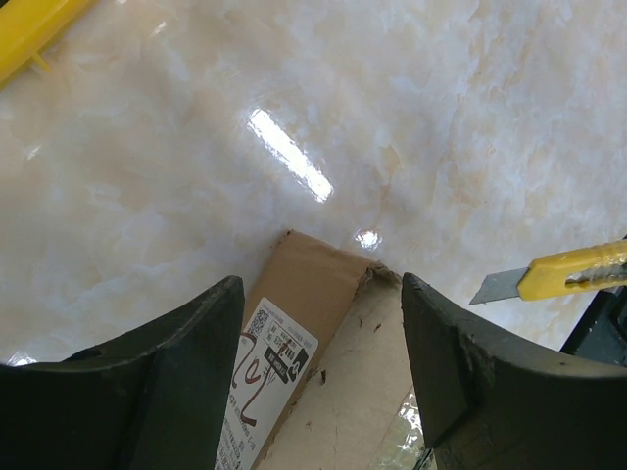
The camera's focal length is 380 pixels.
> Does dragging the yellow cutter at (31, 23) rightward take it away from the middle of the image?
No
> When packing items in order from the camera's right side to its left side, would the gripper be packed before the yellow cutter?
Yes
